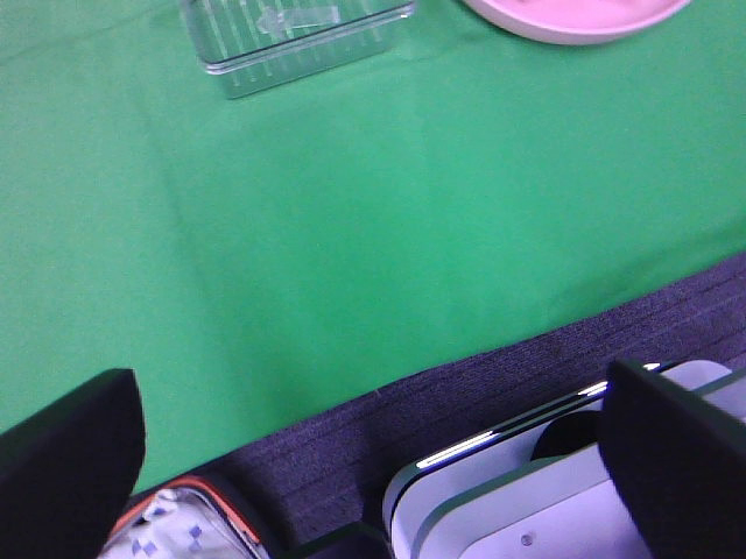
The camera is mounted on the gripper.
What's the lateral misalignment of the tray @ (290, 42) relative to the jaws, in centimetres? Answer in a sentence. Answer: The lateral shift required before the jaws line up with the tray @ (290, 42) is 4.3 centimetres left.
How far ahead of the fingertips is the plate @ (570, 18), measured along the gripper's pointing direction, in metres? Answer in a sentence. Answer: The approach-axis offset between the TCP and the plate @ (570, 18) is 0.321 metres.
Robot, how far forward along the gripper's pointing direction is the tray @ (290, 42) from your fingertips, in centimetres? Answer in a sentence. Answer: The approach-axis offset between the TCP and the tray @ (290, 42) is 26.0 centimetres.
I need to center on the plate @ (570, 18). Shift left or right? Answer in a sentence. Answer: The lateral correction needed for the plate @ (570, 18) is to the right.
